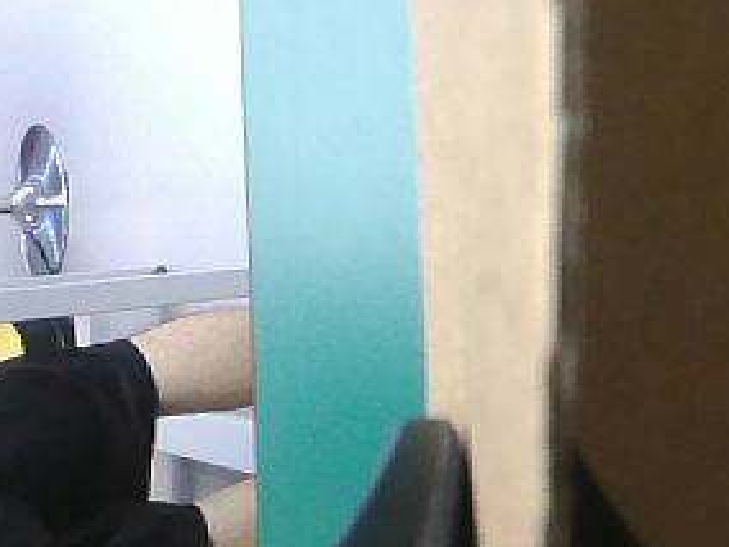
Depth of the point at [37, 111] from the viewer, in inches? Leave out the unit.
121.9
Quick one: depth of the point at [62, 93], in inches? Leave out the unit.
116.6
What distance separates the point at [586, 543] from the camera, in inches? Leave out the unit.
3.6
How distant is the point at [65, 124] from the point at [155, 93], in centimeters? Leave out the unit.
49.4
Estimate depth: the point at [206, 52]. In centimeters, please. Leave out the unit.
234.8
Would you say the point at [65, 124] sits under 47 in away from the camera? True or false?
False.
